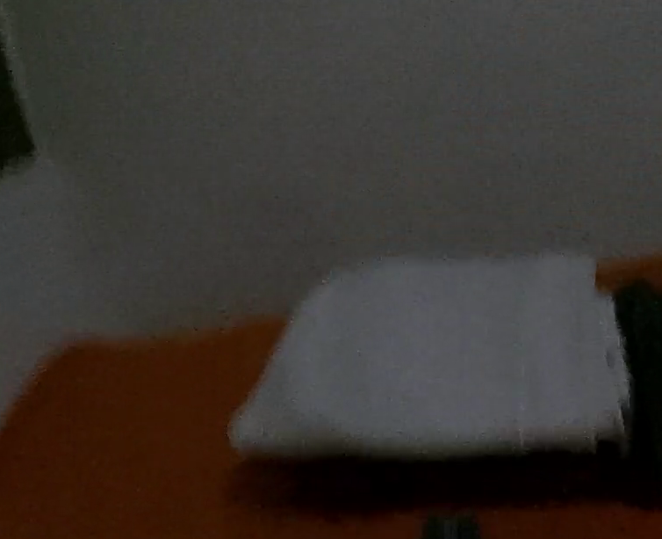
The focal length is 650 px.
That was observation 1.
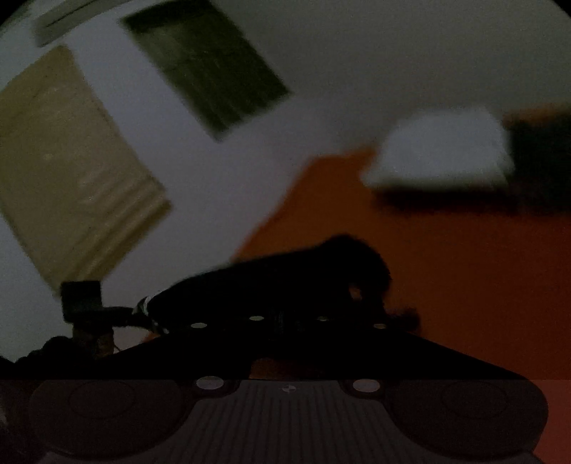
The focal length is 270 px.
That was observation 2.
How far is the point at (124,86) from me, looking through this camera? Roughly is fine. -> 80 cm.
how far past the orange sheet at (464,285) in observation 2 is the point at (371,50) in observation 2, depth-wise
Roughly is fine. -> 48 cm.
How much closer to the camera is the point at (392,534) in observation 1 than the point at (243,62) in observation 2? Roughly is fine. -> 54 cm.
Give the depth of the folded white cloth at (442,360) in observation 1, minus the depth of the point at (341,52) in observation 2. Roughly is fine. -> -36 cm.
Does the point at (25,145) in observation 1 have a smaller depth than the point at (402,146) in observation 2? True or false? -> False.
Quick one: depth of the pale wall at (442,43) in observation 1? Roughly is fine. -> 97 cm.
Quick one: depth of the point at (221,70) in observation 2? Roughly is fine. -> 101 cm.
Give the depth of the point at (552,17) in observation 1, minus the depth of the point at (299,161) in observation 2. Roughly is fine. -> -37 cm.
